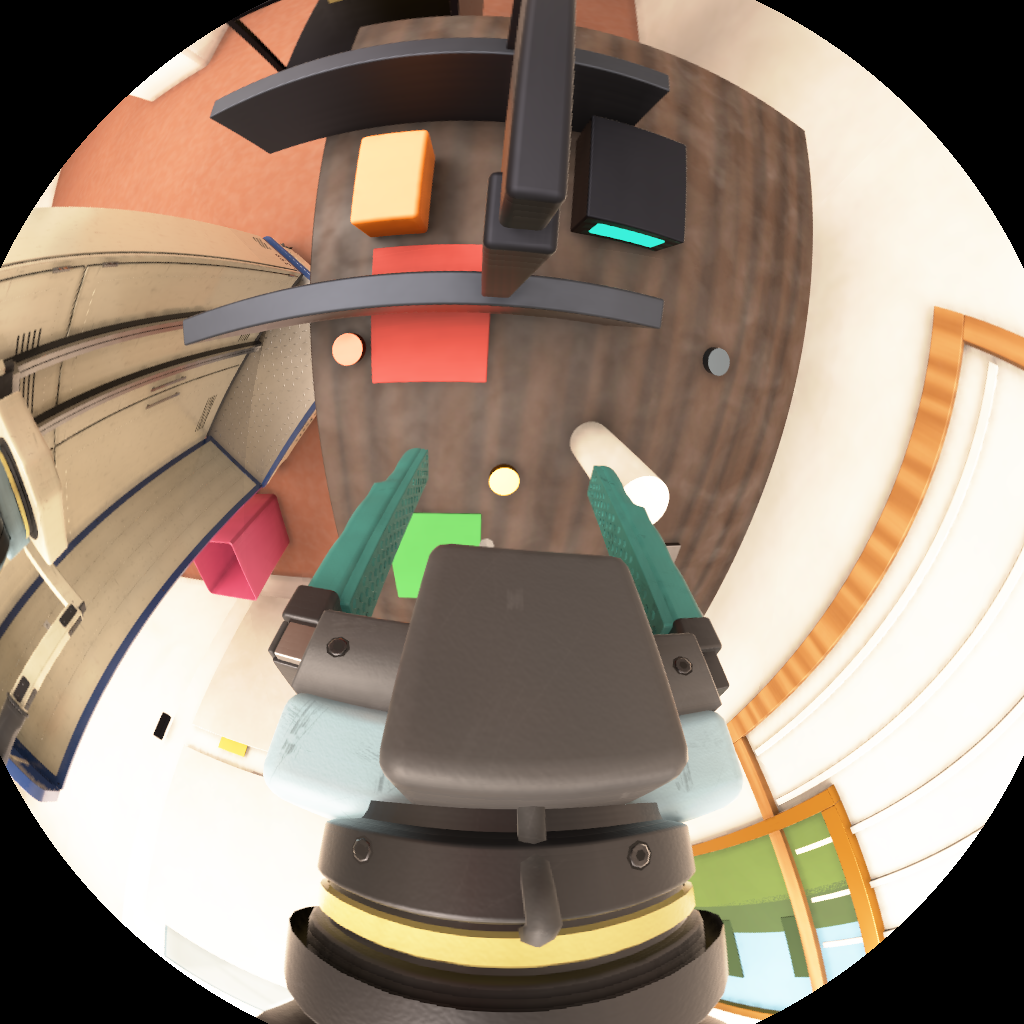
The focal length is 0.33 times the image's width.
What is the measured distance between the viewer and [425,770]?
0.02 m

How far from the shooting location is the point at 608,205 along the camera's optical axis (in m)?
0.17

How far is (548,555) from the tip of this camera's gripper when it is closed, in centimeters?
12.0

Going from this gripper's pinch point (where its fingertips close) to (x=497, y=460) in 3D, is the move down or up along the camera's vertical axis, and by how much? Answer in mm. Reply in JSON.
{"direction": "up", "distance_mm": 28}

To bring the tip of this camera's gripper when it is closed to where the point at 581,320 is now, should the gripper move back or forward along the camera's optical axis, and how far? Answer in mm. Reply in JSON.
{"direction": "forward", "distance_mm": 64}

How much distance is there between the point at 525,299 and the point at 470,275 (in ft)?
0.11

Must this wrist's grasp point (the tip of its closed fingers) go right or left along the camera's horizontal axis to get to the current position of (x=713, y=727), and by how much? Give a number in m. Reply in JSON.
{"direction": "right", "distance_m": 0.037}

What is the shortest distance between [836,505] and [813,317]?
32.3 cm

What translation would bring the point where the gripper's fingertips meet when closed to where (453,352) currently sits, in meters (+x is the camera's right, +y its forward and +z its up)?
(-0.047, 0.091, 0.112)

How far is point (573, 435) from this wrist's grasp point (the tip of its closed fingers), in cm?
15.7

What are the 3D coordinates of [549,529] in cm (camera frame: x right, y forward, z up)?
(4.0, 36.1, -1.9)

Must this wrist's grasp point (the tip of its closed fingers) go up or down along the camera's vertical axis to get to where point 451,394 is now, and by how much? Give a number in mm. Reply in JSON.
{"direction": "up", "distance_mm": 81}

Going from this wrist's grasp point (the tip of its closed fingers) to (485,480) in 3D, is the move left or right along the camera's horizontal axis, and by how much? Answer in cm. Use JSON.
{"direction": "left", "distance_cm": 2.4}

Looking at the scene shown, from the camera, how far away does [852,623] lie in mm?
311

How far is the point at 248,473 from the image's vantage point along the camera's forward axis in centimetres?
106.4

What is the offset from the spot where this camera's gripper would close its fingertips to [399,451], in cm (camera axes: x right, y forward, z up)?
(-10.3, 13.4, 3.6)

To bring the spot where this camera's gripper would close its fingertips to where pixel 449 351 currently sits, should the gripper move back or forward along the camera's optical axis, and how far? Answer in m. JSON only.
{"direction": "forward", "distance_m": 0.090}

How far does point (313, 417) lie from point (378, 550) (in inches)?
48.92

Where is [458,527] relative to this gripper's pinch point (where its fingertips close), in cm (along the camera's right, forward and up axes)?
(-5.4, 17.9, -3.6)

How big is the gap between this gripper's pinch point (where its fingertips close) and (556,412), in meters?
0.15
